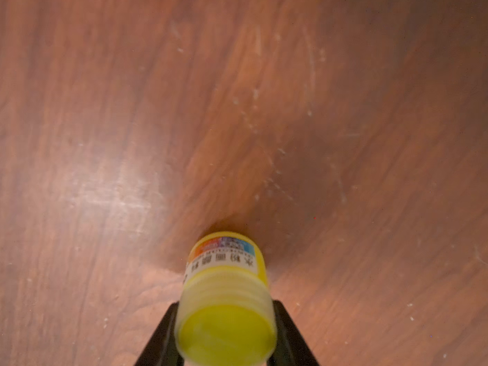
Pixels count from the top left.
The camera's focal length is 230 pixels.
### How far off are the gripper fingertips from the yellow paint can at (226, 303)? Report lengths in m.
0.030 m

